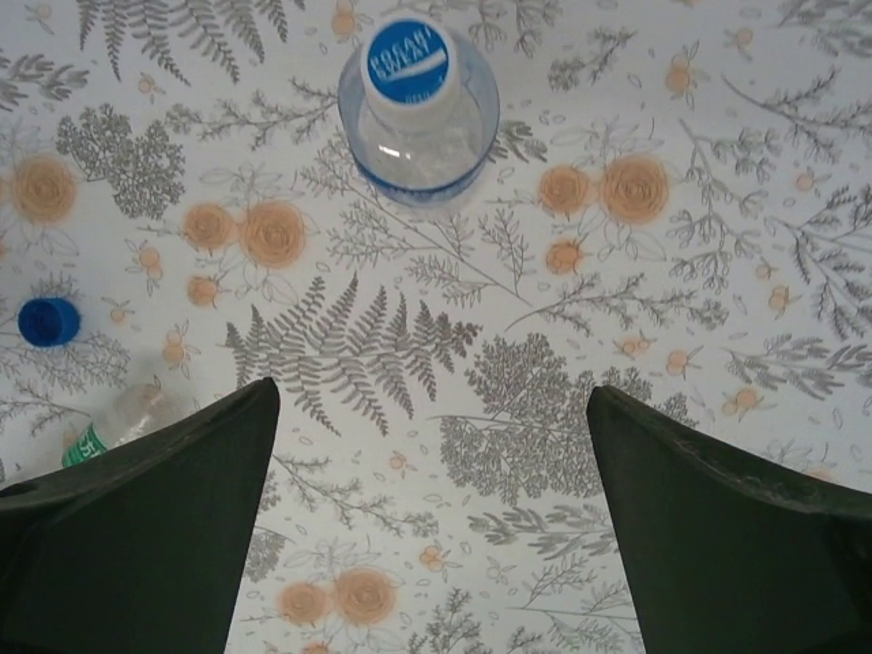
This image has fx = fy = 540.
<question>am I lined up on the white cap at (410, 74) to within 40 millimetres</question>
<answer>no</answer>
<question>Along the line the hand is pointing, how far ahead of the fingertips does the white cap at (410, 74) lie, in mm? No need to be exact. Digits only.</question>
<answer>77</answer>
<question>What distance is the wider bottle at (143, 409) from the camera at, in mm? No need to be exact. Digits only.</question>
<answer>318</answer>
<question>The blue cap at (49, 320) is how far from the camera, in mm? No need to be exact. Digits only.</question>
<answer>331</answer>
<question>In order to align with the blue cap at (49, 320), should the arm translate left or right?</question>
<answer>left</answer>
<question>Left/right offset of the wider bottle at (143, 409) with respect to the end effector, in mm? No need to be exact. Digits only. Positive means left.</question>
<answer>175</answer>
